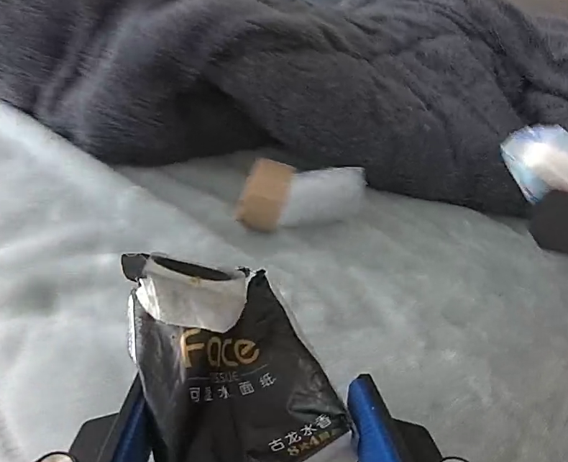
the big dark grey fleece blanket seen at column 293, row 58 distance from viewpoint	26.8cm.
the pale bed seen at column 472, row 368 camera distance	20.9cm.
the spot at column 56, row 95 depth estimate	27.0cm.
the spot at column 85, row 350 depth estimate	17.0cm.
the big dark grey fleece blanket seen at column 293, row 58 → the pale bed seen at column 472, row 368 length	21.1cm.
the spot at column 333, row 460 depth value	9.7cm.
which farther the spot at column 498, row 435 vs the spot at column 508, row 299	The spot at column 508, row 299.
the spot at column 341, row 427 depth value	10.1cm.
